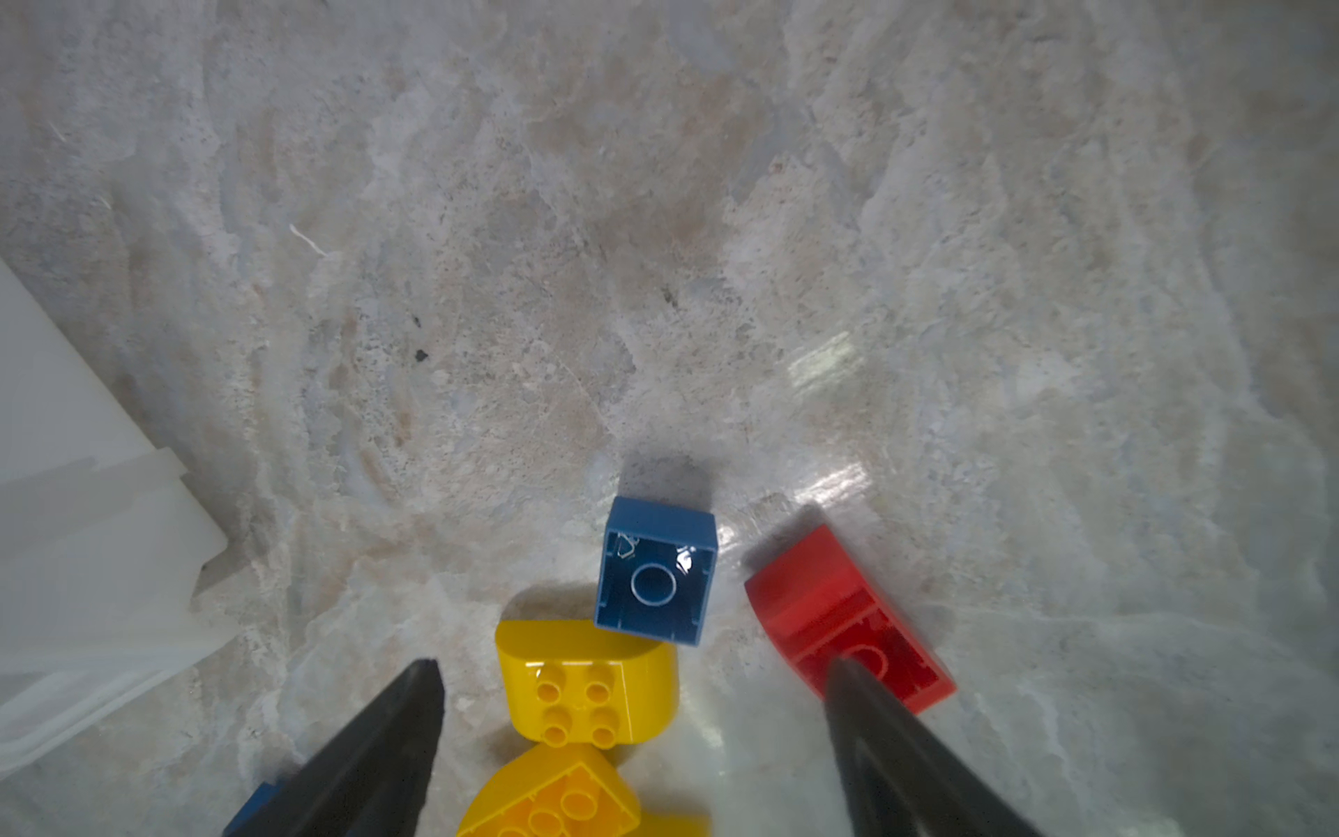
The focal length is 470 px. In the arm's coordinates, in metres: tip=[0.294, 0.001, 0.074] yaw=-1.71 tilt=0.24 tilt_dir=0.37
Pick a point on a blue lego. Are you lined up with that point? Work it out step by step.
Blue lego: pixel (662, 547)
Going straight down, the gripper lands at: (650, 564)
Error right in the picture ≈ 0.004 m
Error up in the picture ≈ 0.003 m
Picture right, in the arm's axes = (cos(yaw), sin(yaw)) = (cos(-1.71), sin(-1.71)) = (-0.139, -0.990)
Picture up, in the arm's axes = (-sin(yaw), cos(yaw)) = (0.990, -0.139)
Move = error right × picture right + error up × picture up = 0.004 × (-0.139, -0.990) + 0.003 × (0.990, -0.139) = (0.002, -0.004) m
Goal = tip + move = (0.294, 0.001) + (0.002, -0.004) = (0.296, -0.003) m
Distance to move = √(0.002² + (-0.004)²) = 0.004 m
Lined up (within 0.02 m)? 0.004 < 0.02, so yes
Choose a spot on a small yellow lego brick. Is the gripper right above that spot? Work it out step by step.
Small yellow lego brick: pixel (593, 684)
Going straight down, the gripper lands at: (650, 564)
Error right in the picture ≈ -0.018 m
Error up in the picture ≈ -0.041 m
Picture right, in the arm's axes = (cos(yaw), sin(yaw)) = (cos(-1.71), sin(-1.71)) = (-0.139, -0.990)
Picture up, in the arm's axes = (-sin(yaw), cos(yaw)) = (0.990, -0.139)
Move = error right × picture right + error up × picture up = -0.018 × (-0.139, -0.990) + (-0.041) × (0.990, -0.139) = (-0.038, 0.024) m
Goal = tip + move = (0.294, 0.001) + (-0.038, 0.024) = (0.256, 0.025) m
Distance to move = √((-0.038)² + 0.024²) = 0.045 m
Lined up (within 0.02 m)? 0.045 ≥ 0.02, so no
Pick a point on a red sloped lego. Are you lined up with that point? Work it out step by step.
Red sloped lego: pixel (820, 612)
Going straight down, the gripper lands at: (650, 564)
Error right in the picture ≈ 0.050 m
Error up in the picture ≈ -0.012 m
Picture right, in the arm's axes = (cos(yaw), sin(yaw)) = (cos(-1.71), sin(-1.71)) = (-0.139, -0.990)
Picture up, in the arm's axes = (-sin(yaw), cos(yaw)) = (0.990, -0.139)
Move = error right × picture right + error up × picture up = 0.050 × (-0.139, -0.990) + (-0.012) × (0.990, -0.139) = (-0.019, -0.048) m
Goal = tip + move = (0.294, 0.001) + (-0.019, -0.048) = (0.275, -0.047) m
Distance to move = √((-0.019)² + (-0.048)²) = 0.052 m
Lined up (within 0.02 m)? 0.052 ≥ 0.02, so no
